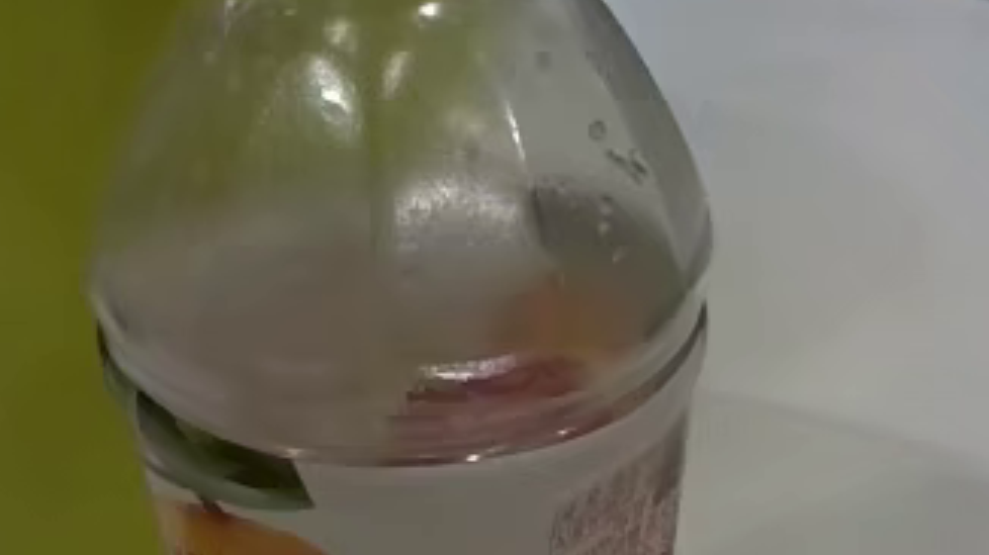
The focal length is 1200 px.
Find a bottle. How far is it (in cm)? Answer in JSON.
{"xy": [398, 295], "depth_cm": 10.6}
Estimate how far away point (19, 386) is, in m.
0.23
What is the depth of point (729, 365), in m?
0.38
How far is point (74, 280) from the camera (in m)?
0.22
